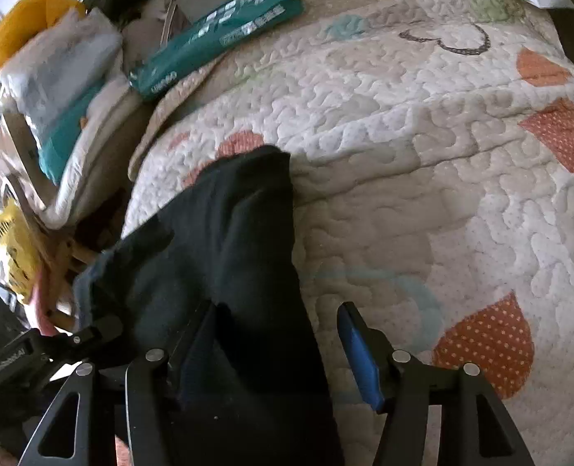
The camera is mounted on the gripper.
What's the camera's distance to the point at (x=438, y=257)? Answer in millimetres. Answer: 125 mm
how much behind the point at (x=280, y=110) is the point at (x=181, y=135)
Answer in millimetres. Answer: 78 mm
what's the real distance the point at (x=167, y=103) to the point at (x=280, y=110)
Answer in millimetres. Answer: 236 mm
